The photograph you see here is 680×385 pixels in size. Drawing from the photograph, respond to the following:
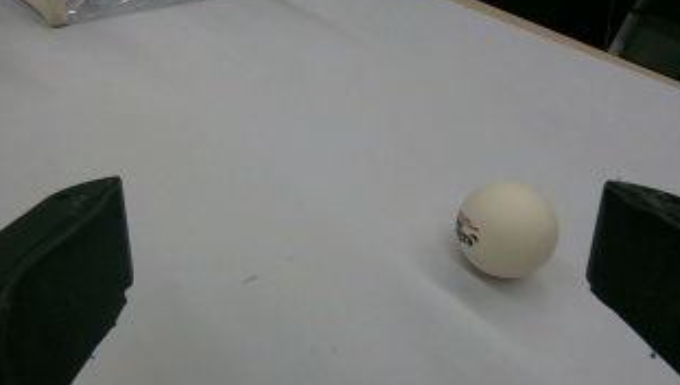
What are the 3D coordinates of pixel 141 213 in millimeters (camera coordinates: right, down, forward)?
(-86, 9, 203)

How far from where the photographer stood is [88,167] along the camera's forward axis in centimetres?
21.7

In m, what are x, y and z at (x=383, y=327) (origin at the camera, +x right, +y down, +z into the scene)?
(0.016, 0.050, 0.182)

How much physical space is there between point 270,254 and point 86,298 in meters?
0.128

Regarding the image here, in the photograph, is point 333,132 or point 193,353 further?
point 333,132

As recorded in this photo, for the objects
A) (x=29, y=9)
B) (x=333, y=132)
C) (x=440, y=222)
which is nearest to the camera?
(x=440, y=222)

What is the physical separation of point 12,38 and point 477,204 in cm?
30.4

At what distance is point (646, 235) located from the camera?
81 mm

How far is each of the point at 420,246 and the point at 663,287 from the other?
0.453 ft

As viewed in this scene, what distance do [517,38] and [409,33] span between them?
4.04 inches

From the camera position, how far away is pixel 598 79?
0.380 m

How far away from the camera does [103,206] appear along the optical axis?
0.075 metres

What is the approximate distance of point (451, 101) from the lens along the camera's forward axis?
32.0cm

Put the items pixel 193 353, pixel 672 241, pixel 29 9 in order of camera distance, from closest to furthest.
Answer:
pixel 672 241 < pixel 193 353 < pixel 29 9

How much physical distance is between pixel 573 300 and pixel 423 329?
0.234ft

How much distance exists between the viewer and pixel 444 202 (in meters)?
0.241

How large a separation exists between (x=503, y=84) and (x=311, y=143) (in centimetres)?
17.2

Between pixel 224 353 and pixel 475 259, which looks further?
pixel 475 259

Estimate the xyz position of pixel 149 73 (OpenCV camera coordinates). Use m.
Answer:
(-0.119, -0.075, 0.288)

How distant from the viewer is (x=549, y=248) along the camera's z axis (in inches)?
7.58

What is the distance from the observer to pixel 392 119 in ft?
0.956

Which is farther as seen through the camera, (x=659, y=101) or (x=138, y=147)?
(x=659, y=101)

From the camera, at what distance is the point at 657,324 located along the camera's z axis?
81mm
